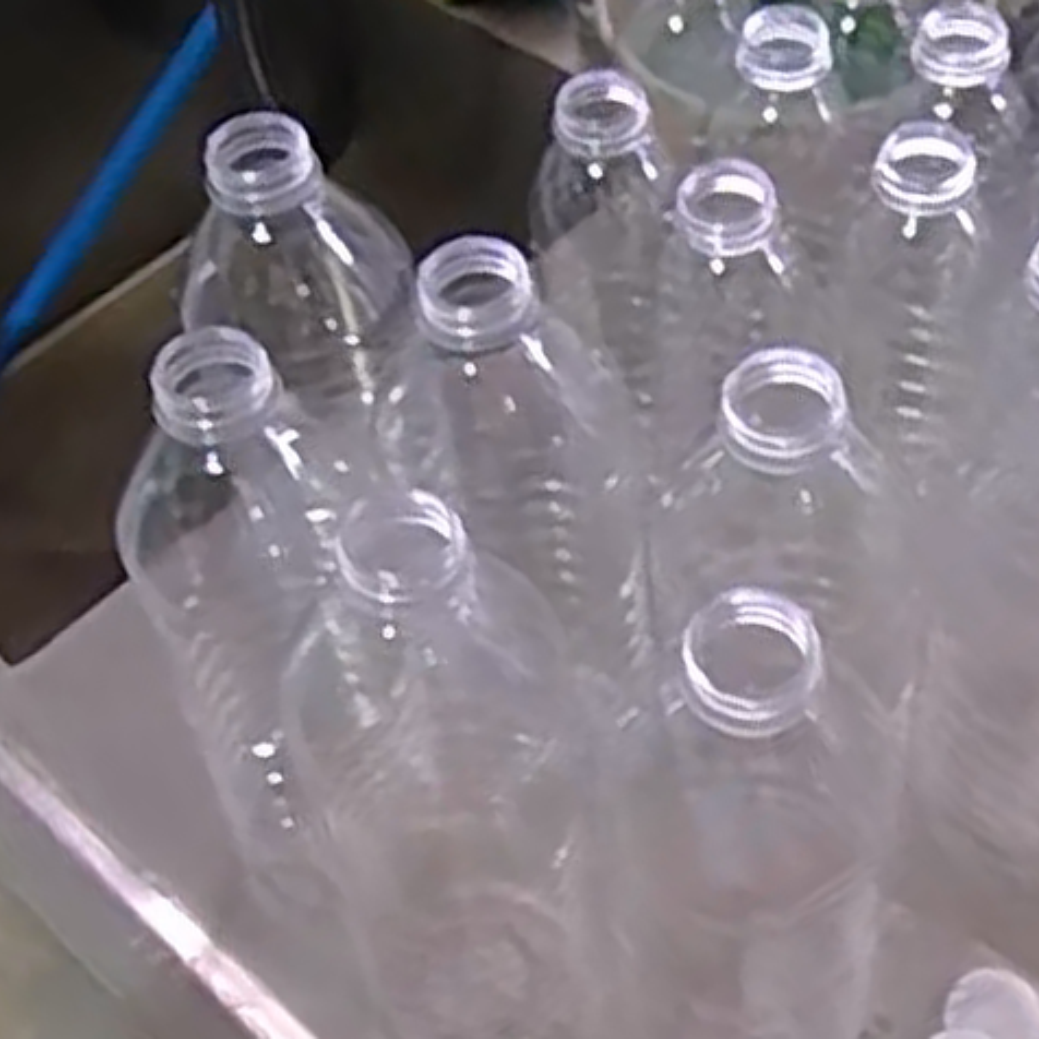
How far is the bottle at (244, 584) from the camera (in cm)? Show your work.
Endpoints: (201, 329), (315, 907)
Real size ≈ 18.7 cm
Apparent size = √((315 − 201)² + (907 − 329)²) = 589 px
Focal length ≈ 1640 px
Depth = focal length × real size / apparent size = 1640 × 18.7 / 589 = 52.1 cm
